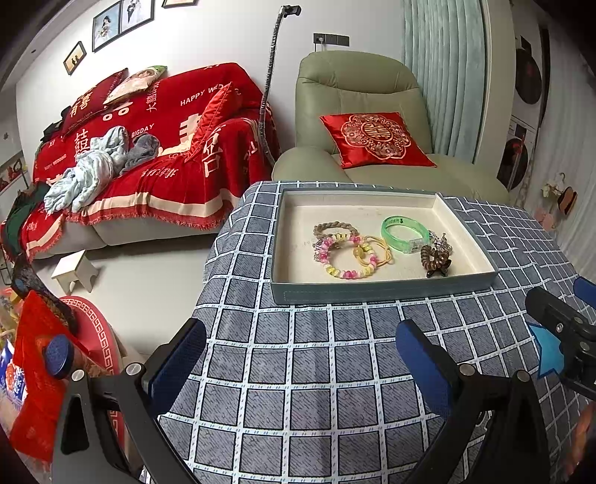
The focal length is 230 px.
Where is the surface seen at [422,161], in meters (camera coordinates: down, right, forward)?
(-0.392, 0.514, 0.816)

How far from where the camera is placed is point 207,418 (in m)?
0.150

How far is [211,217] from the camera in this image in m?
0.855

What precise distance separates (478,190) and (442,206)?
21.91 inches

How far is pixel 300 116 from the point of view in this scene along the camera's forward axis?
105.0 centimetres

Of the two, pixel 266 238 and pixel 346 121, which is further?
pixel 346 121

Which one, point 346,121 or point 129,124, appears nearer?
point 346,121

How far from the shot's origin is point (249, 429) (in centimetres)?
14.7

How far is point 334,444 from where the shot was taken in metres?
0.135

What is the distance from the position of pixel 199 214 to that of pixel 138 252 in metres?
0.675

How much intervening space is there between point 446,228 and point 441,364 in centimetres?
35.6

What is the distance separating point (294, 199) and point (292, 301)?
208 mm

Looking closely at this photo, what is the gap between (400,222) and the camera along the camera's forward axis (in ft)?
1.125

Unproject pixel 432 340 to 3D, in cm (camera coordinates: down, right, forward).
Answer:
(8.9, 13.8, 20.0)

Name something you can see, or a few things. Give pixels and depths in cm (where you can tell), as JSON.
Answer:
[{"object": "red-covered sofa", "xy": [169, 169], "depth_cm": 85.9}, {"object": "green bangle", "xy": [404, 233]}, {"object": "brown coil hair tie", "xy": [435, 257]}, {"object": "brown braided bracelet", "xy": [336, 224]}, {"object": "yellow cord ring", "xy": [376, 251]}, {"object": "grey-blue tray", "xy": [380, 290], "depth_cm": 22.9}]

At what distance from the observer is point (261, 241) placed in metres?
0.325

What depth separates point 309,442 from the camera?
13.8 cm
